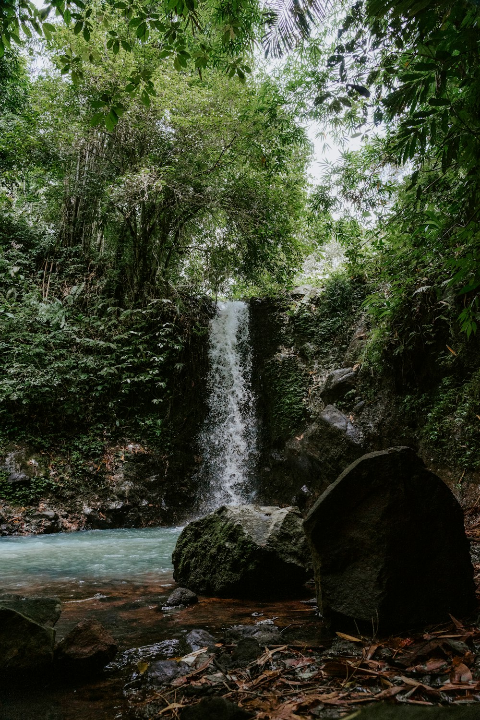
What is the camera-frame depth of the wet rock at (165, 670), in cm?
200.2
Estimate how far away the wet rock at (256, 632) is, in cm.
243.9
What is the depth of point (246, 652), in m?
2.096
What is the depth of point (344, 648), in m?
2.082
